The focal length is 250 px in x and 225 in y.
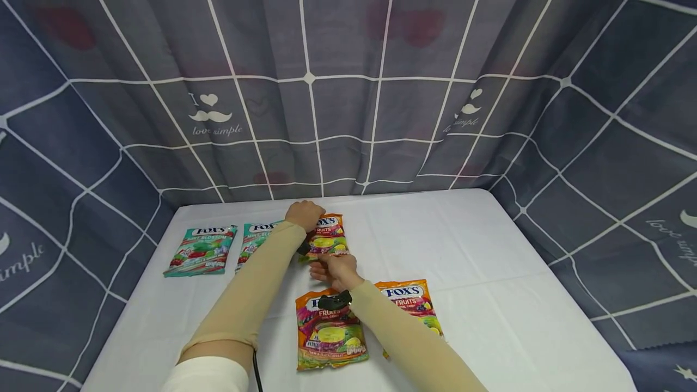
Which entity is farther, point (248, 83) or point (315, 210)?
point (315, 210)

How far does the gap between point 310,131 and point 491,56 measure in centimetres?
42.6

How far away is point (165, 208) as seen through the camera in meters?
0.699

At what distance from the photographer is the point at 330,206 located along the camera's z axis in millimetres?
813

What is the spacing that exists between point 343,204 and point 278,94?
0.412 metres

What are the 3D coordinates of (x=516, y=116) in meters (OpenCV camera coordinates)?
(0.426, -0.228, 0.649)

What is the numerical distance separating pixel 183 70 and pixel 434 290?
736 mm

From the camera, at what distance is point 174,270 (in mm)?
588

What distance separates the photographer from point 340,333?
49.5cm

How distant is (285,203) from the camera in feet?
2.568

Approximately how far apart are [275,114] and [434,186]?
0.543 metres

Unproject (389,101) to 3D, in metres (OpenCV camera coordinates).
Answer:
(0.086, -0.236, 0.566)

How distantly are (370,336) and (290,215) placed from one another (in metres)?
0.323

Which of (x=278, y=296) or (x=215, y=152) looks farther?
(x=215, y=152)

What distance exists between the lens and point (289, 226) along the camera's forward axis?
0.508 metres

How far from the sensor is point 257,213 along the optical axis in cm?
74.3

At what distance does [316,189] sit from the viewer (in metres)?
0.772

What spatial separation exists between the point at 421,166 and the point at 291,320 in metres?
0.545

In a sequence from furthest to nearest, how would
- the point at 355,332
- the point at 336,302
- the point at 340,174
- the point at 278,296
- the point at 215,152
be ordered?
the point at 340,174
the point at 215,152
the point at 278,296
the point at 355,332
the point at 336,302

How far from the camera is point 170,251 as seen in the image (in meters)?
0.644

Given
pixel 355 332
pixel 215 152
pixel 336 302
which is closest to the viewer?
pixel 336 302

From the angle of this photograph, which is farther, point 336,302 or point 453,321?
point 453,321

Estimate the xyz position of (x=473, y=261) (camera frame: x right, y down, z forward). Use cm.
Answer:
(31.5, 18.8, 64.6)
